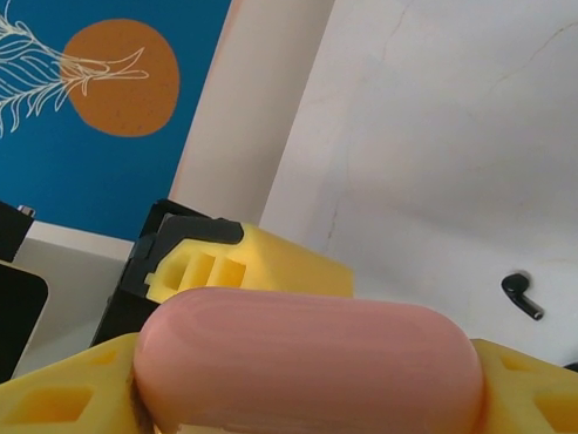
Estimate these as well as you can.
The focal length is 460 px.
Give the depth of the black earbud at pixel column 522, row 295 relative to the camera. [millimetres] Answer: About 292 mm
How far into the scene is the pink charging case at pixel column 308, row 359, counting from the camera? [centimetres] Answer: About 7 cm
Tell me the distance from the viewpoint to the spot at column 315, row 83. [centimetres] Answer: About 65 cm
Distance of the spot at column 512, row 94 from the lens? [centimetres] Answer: About 34 cm
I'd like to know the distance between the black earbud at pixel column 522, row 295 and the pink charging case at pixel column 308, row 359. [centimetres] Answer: About 27 cm
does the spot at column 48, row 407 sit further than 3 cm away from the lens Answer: Yes
